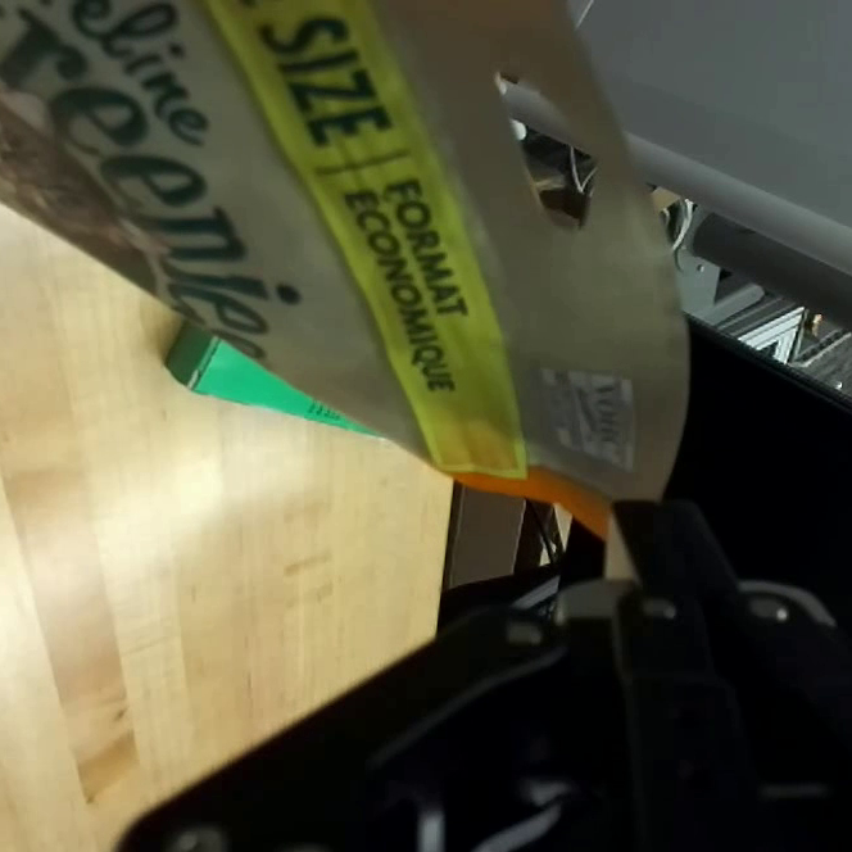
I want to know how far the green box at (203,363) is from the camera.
32.1 cm
